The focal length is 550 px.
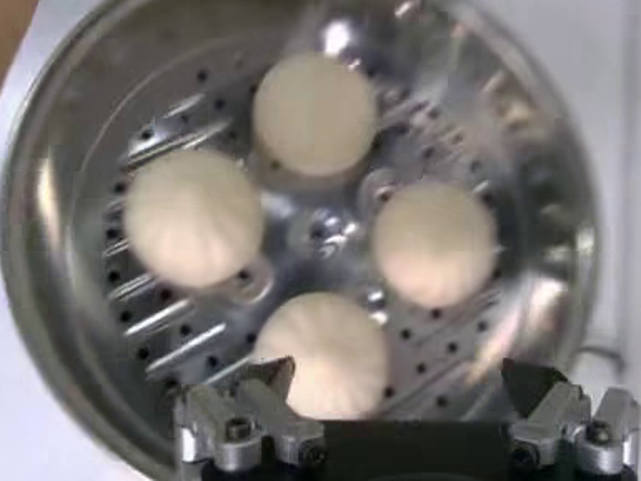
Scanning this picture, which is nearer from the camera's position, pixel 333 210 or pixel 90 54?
pixel 90 54

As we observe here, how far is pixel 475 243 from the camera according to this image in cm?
30.6

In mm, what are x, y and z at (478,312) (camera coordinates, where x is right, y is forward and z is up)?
(101, 338, -45)

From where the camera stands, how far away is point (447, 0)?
12.27 inches

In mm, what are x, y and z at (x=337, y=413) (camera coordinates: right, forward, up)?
(9, 274, -87)

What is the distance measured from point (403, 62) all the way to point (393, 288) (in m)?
0.153

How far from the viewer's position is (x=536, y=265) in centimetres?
32.4

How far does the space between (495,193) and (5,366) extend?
0.386m

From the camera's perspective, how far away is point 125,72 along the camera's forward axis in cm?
32.5

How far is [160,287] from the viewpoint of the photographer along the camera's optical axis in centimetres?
32.0

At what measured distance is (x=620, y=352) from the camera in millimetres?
496

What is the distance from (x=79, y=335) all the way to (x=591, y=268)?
0.270 meters

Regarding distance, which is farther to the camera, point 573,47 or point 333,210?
point 573,47

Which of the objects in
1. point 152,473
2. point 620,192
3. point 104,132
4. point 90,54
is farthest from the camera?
point 620,192

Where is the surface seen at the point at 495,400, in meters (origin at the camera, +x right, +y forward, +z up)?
(0.106, 0.321, -0.097)

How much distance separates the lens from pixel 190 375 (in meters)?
0.313

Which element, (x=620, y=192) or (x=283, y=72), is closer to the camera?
(x=283, y=72)

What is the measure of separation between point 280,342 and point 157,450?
0.076 meters

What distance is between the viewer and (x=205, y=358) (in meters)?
0.316

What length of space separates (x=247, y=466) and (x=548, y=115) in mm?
253

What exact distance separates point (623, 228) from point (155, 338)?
0.464 meters

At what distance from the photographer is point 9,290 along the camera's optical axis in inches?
9.58

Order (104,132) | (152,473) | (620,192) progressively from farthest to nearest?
1. (620,192)
2. (104,132)
3. (152,473)
